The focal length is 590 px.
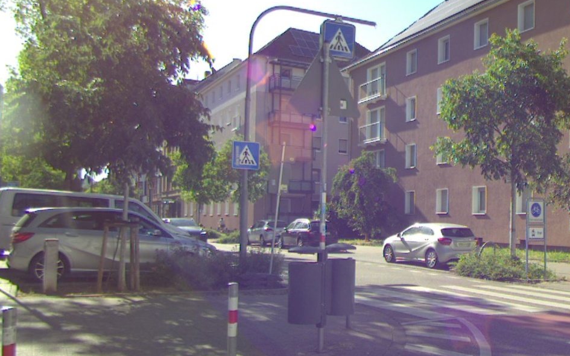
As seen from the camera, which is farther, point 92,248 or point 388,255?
point 388,255

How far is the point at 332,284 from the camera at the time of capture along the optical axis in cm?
644

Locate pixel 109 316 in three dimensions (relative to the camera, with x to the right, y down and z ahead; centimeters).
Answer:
(-222, 175, 819)

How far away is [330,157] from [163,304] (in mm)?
46349

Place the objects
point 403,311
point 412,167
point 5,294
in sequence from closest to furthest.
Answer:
point 403,311
point 5,294
point 412,167

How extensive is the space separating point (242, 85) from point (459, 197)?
96.6ft

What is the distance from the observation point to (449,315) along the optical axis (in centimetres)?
814

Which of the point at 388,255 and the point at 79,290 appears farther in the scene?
the point at 388,255

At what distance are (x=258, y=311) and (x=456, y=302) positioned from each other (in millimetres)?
3341

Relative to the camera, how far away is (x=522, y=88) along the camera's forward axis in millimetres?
15066

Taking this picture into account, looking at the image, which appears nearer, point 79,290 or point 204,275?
point 79,290

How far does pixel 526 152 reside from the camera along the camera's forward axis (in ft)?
56.2

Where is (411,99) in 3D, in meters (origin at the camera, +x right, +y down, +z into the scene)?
(7.94, -4.80, 36.91)

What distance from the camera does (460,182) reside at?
101 feet

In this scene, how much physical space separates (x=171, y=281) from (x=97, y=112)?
3366 millimetres

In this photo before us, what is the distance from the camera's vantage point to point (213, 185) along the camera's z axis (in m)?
40.6

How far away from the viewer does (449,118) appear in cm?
1754

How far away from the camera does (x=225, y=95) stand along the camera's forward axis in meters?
60.4

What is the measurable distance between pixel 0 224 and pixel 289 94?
11.0 m

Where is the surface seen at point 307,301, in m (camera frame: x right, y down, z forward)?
(0.24, 1.21, 6.06)

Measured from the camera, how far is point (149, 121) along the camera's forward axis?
11.1m

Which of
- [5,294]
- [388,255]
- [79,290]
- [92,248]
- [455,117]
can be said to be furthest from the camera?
[388,255]

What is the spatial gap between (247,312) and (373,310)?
192 centimetres
